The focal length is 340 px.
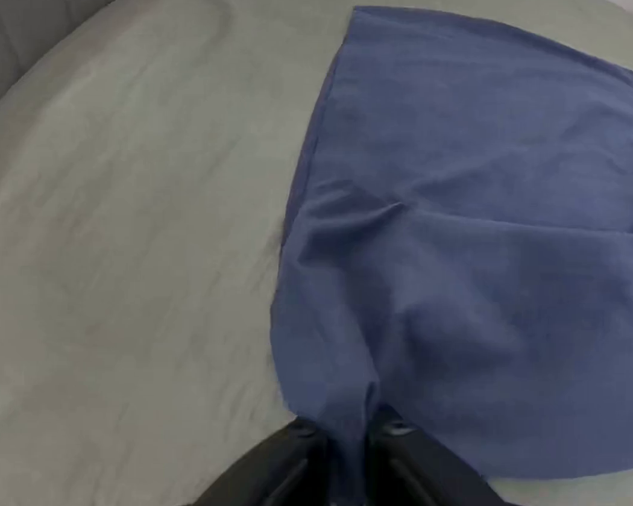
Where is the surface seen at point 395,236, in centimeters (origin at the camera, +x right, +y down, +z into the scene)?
(4.1, -0.9, 17.5)

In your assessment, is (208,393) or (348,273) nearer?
(208,393)

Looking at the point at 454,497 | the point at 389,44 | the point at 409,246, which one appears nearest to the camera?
the point at 454,497

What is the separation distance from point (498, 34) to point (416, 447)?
362 mm

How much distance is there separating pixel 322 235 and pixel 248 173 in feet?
0.187

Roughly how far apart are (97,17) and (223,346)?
2.325 ft

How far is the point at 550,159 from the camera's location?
0.643 ft

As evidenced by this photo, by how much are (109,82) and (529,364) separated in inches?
16.19

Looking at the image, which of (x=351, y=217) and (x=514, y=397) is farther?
(x=351, y=217)

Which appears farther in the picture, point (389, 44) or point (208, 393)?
point (389, 44)

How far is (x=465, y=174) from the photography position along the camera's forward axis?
193 millimetres

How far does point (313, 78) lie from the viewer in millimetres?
238

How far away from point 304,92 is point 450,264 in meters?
0.157

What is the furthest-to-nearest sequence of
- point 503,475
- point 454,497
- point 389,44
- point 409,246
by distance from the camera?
point 389,44 → point 409,246 → point 503,475 → point 454,497

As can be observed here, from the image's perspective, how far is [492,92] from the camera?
0.213 m

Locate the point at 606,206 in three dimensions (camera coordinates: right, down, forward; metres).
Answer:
(0.173, -0.030, 0.156)

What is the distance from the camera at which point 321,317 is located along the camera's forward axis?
6.02 inches

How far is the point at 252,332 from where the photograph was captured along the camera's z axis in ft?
0.463

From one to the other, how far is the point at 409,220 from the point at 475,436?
114 mm

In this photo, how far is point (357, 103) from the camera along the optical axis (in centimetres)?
21.5

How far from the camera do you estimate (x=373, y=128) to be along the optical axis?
20.3 centimetres

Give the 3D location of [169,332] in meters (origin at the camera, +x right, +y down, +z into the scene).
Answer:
(-0.067, 0.035, 0.143)

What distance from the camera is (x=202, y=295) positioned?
0.498 ft
